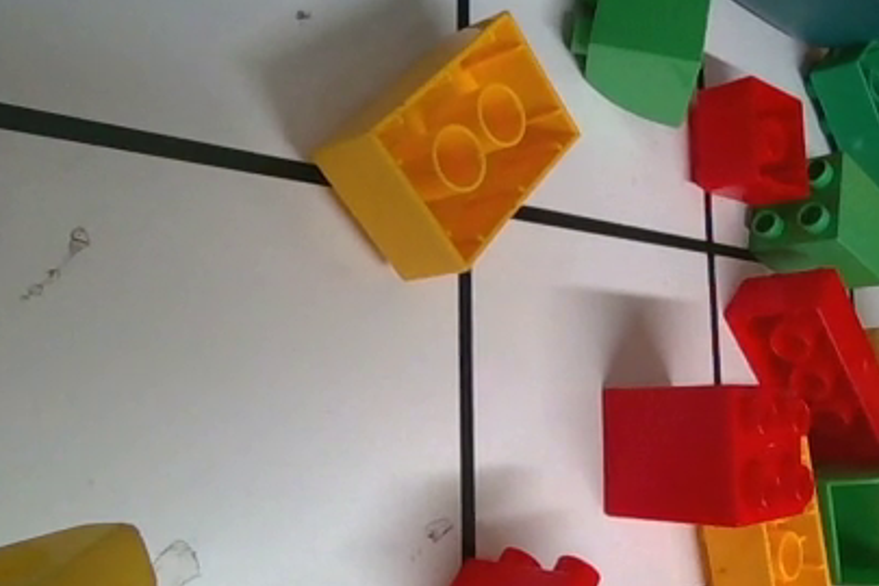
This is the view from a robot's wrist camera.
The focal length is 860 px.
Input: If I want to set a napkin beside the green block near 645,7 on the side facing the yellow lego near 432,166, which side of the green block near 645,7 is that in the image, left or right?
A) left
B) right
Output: A
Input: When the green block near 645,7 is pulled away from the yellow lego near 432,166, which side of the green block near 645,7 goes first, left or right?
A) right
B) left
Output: A
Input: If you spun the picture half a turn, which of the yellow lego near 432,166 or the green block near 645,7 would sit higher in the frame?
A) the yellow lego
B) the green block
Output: A
